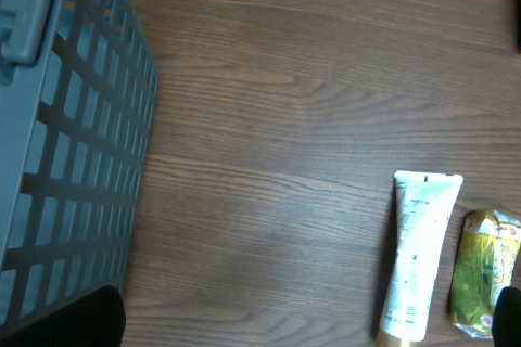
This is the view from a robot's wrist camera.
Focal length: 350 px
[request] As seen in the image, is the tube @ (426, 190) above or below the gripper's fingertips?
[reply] The tube @ (426, 190) appears above the gripper's fingertips in the image.
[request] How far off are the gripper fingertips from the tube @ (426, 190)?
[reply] That's about 13.2 inches.
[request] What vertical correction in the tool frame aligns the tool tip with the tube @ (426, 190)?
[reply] Go 4.4 inches down.
